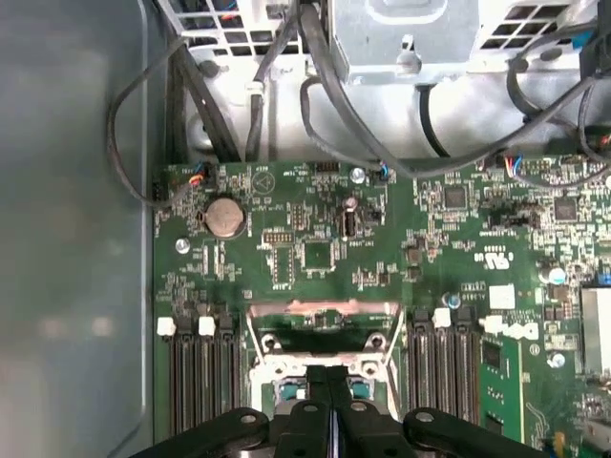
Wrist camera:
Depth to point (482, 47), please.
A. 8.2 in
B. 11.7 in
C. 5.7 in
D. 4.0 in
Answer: A. 8.2 in
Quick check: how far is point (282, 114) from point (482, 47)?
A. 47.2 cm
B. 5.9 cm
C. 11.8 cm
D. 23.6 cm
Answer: C. 11.8 cm
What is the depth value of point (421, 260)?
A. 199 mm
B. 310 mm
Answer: A. 199 mm
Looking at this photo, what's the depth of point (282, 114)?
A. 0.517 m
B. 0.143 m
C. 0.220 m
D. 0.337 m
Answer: C. 0.220 m
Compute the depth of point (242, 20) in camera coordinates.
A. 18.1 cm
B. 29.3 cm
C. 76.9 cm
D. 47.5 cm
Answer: A. 18.1 cm
